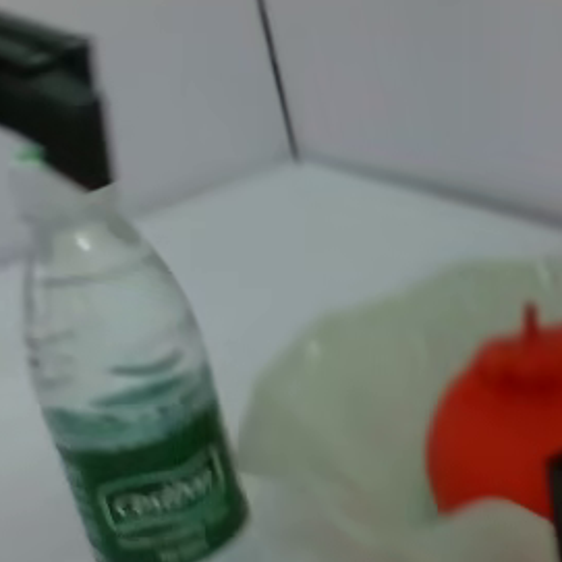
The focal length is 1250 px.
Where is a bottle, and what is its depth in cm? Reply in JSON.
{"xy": [133, 426], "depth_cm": 41.7}
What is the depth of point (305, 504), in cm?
51.9
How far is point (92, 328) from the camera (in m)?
0.41
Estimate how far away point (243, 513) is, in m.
0.46
